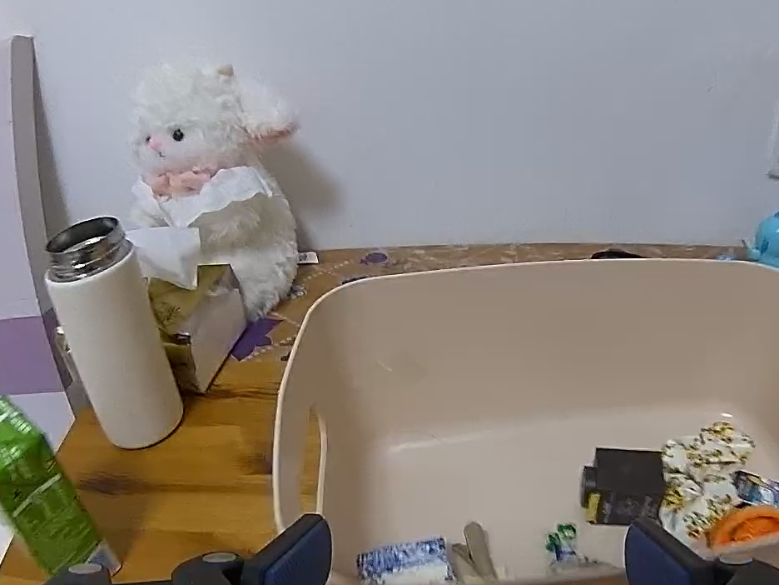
If a crop mistakenly cut the plush lamb out of the photo, which half was kept, left or right?
[1] right [2] left
Answer: 1
Someone meant to say 'the left one' of the white thermos and the blue-white packet at (405, 564), as the camera sees them, but said 'the right one' by mistake. Which did they intend, the white thermos or the blue-white packet at (405, 564)?
[1] the blue-white packet [2] the white thermos
Answer: 2
If the robot collected items in top-down order as shown in the photo, which of the white thermos or the plush lamb would be collected earlier?
[1] the white thermos [2] the plush lamb
Answer: 2
Which direction, left or right, would a camera pan that heads toward the white thermos?
[1] left [2] right
Answer: 1
